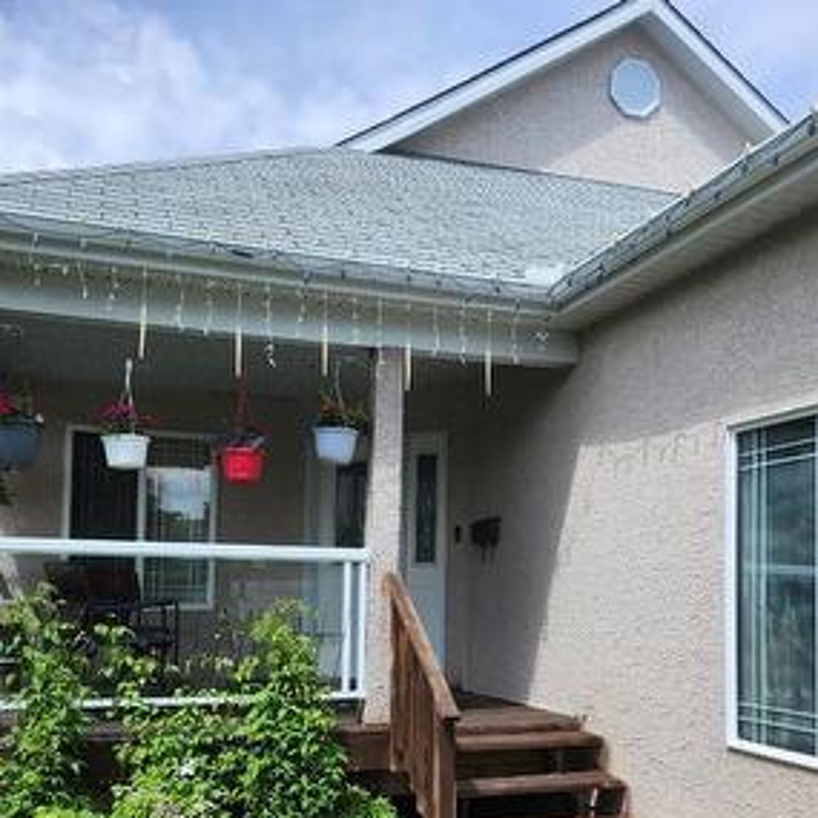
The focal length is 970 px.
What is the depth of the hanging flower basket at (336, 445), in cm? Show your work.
Edges: (313, 445), (358, 445)
Actual size: about 30.8 cm
Size in the image = 358 - 313 = 45 px
Depth = focal length * actual size / size in the image = 970 * 30.8 / 45 = 663.9 cm
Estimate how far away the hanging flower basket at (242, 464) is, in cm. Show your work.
Edges: (220, 463), (264, 463)
Actual size: about 31.1 cm
Size in the image = 264 - 220 = 44 px
Depth = focal length * actual size / size in the image = 970 * 31.1 / 44 = 685.6 cm
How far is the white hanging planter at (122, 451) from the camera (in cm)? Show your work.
Edges: (100, 439), (150, 439)
Actual size: about 32.5 cm
Size in the image = 150 - 100 = 50 px
Depth = focal length * actual size / size in the image = 970 * 32.5 / 50 = 630.5 cm
